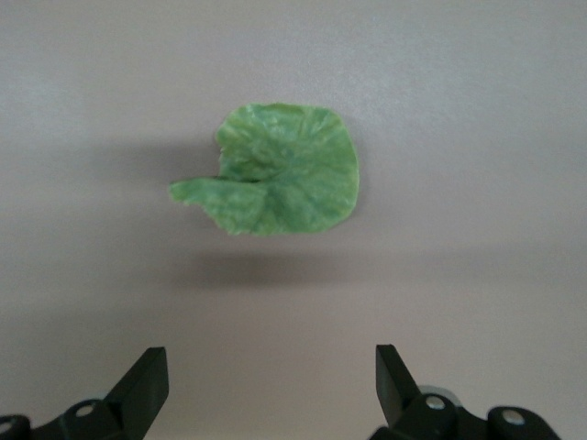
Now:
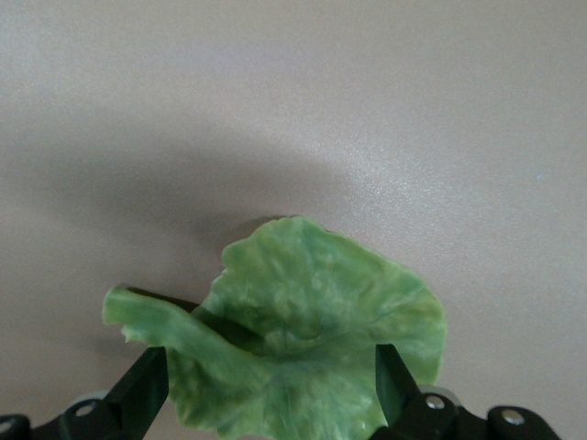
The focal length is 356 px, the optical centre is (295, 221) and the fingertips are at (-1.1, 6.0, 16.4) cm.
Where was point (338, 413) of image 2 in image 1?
[314, 198]
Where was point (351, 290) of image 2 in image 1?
[293, 131]
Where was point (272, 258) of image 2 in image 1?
[241, 130]
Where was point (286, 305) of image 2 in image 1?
[260, 153]
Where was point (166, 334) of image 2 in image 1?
[205, 192]
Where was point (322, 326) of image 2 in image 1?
[284, 157]
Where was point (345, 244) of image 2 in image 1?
[277, 107]
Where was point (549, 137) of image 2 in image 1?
out of view
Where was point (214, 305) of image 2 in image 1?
[224, 171]
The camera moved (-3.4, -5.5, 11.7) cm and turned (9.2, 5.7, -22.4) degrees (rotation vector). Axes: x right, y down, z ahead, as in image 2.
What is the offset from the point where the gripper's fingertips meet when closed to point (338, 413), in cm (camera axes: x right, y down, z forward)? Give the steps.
In image 1: (314, 198)
Lens distortion: small
With the camera's turn undone = (314, 198) rotated by (-9.2, -5.7, 22.4) degrees = (276, 256)
Disparity in y = 256 - 413 = -157 px
Pixels from centre = 256 - 221 = 35 px
Depth = (focal length * move down - pixels from centre * move ahead) / disparity = (356 * (-5.5) - 35 * 11.7) / (-157) = (-1958 - 409.5) / (-157) = -2367.5 / (-157) = 15.1 cm
Right of the camera = (x - centre x) * depth / focal length = (338 - 295) * 15.1 / 356 = 1.8 cm
Down from the camera = (y - centre y) * depth / focal length = (413 - 221) * 15.1 / 356 = 8.1 cm
From the fingertips = (right, down, depth) - fingertips = (1.8, 8.1, 15.1) - (-1.1, 6.0, 16.4) = (2.9, 2.1, -1.3) cm
If I closed now, would that point be between the fingertips? no
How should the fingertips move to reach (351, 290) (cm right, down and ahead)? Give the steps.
In image 1: (293, 131)
Lens distortion: small
With the camera's turn undone = (293, 131) rotated by (-9.2, -5.7, 22.4) degrees = (282, 188)
Disparity in y = 188 - 290 = -102 px
Pixels from centre = 188 - 221 = -33 px
Depth = (focal length * move down - pixels from centre * move ahead) / disparity = (356 * (-5.5) - (-33) * 11.7) / (-102) = (-1958 - (-386.1)) / (-102) = -1571.9 / (-102) = 15.4 cm
Right of the camera = (x - centre x) * depth / focal length = (351 - 295) * 15.4 / 356 = 2.4 cm
Down from the camera = (y - centre y) * depth / focal length = (290 - 221) * 15.4 / 356 = 3.0 cm
From the fingertips = (right, down, depth) - fingertips = (2.4, 3.0, 15.4) - (-1.1, 6.0, 16.4) = (3.5, -3.0, -1.0) cm
If I closed now, would that point be between the fingertips? no
